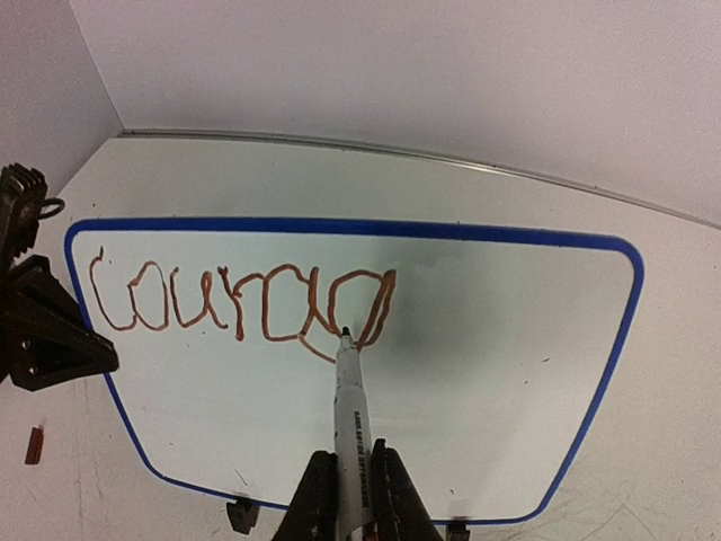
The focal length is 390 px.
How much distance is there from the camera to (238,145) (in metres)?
0.55

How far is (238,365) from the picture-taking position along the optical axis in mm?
192

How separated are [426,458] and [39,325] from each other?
0.24 m

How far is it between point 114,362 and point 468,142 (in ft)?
1.56

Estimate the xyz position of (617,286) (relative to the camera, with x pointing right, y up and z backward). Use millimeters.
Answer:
(119, -7, -146)

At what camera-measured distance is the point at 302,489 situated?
0.233 ft

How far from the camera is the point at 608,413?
280 millimetres

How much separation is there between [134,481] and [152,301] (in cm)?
21.1

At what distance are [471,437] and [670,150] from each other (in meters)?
0.47

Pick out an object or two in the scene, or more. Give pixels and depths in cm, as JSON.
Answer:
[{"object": "marker", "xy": [349, 389], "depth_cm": 11.5}]

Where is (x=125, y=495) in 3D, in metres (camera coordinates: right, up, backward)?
(-0.201, -0.198, -0.265)

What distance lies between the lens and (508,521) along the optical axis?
0.22m

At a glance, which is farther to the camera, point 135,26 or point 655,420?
point 135,26

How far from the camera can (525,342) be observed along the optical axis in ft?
0.53

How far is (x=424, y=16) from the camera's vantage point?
1.211 feet

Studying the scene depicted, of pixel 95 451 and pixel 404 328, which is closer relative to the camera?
pixel 404 328

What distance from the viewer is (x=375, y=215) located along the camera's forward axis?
0.44 m

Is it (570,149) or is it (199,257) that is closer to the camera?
(199,257)
